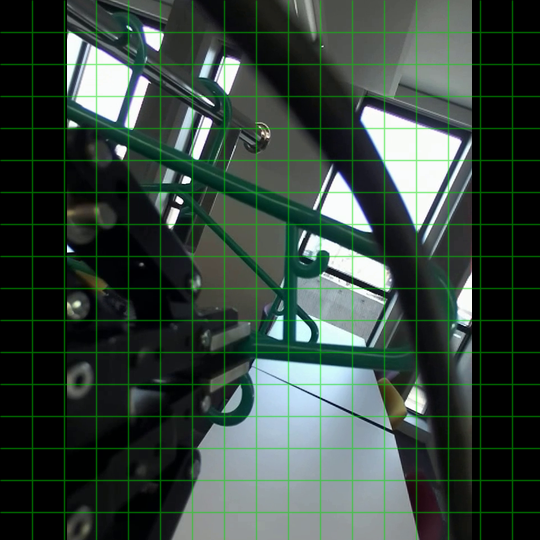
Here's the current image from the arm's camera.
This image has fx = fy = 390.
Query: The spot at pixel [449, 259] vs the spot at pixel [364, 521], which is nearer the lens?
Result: That's the spot at pixel [364, 521].
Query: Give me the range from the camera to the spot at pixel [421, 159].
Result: It's 3.60 m away.
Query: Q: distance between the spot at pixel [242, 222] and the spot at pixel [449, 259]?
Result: Close to 1.91 m.
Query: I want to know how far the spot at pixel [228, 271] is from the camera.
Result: 3.82 m or so.
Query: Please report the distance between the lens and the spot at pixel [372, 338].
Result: 3.90 m, roughly.
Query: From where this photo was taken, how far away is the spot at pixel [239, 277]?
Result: The camera is 3.80 m from the spot at pixel [239, 277].
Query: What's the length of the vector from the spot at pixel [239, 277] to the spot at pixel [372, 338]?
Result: Approximately 1.48 m.
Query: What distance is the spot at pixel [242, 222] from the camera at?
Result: That's 3.73 m.
